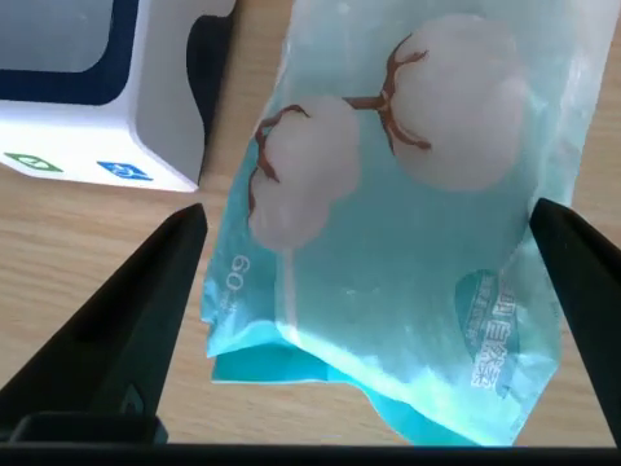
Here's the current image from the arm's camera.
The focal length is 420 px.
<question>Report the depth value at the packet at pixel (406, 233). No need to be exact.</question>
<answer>12 centimetres</answer>
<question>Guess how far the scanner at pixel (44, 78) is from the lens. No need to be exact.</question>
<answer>15 centimetres</answer>
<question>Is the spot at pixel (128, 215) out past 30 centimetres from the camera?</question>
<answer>nope</answer>
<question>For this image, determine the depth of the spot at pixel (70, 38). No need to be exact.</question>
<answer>15 centimetres</answer>
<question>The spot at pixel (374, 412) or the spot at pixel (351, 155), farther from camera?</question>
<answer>the spot at pixel (374, 412)</answer>
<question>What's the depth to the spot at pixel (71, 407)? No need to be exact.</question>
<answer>7 centimetres</answer>
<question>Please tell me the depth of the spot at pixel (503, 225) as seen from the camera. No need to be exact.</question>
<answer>11 centimetres</answer>
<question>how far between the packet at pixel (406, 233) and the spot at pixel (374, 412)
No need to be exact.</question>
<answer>8 centimetres</answer>
